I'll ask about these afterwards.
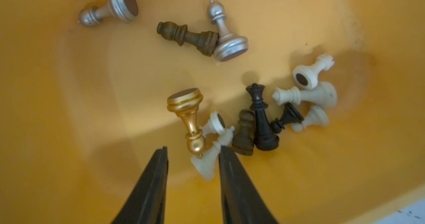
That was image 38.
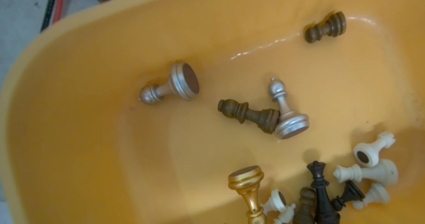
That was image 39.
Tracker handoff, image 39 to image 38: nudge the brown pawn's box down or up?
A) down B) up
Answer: B) up
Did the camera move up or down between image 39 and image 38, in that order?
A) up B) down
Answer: B) down
